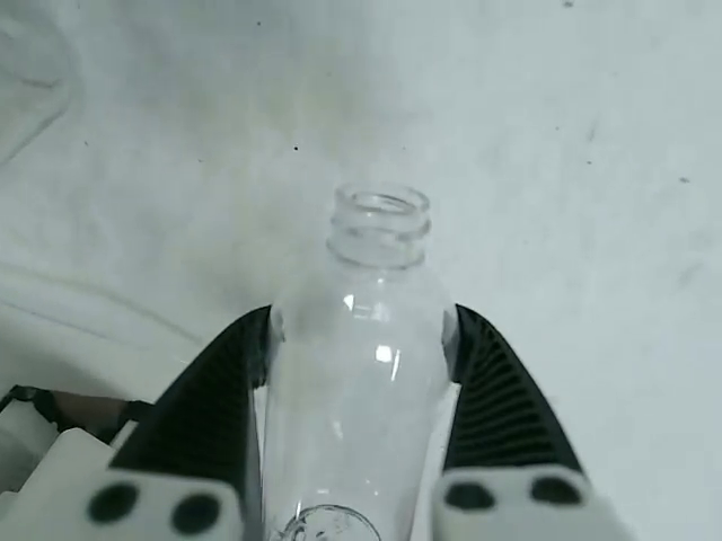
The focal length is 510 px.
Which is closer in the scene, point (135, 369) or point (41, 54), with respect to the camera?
point (41, 54)

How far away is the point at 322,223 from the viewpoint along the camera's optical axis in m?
0.18

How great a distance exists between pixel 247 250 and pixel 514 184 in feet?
0.32

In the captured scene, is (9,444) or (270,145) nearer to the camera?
(270,145)

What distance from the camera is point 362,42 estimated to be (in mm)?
147

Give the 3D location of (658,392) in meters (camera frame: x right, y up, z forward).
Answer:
(0.113, -0.048, 0.203)

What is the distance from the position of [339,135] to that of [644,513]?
0.23 meters

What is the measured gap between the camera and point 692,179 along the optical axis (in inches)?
6.21

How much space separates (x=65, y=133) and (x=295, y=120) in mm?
80

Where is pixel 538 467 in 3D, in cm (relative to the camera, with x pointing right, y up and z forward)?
(2.7, -3.2, 8.2)

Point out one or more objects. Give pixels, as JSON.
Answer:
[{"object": "bottle", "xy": [378, 259]}]

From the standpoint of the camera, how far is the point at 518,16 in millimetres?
140

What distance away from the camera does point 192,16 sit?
5.87 inches

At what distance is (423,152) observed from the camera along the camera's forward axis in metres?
0.16

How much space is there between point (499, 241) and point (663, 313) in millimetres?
67

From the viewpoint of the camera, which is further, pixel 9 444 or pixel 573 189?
pixel 9 444

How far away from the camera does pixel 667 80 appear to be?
14.4 cm

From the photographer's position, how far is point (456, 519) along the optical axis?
71 mm
